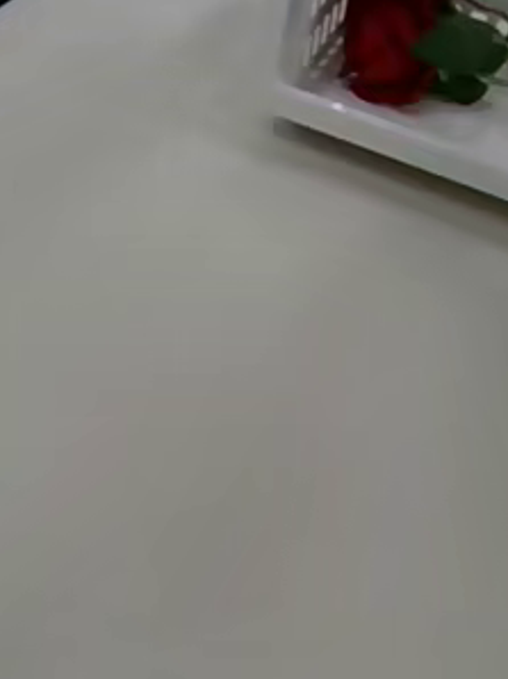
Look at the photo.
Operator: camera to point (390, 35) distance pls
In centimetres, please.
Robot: Close to 72.1 centimetres.
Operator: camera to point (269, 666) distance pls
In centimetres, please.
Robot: Close to 37.4 centimetres.
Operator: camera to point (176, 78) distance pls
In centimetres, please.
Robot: Close to 74.5 centimetres.
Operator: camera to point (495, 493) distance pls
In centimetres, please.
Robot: Close to 47.6 centimetres.
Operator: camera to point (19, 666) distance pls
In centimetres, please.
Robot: Close to 35.2 centimetres.
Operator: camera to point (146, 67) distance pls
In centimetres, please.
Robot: Close to 74.9 centimetres.
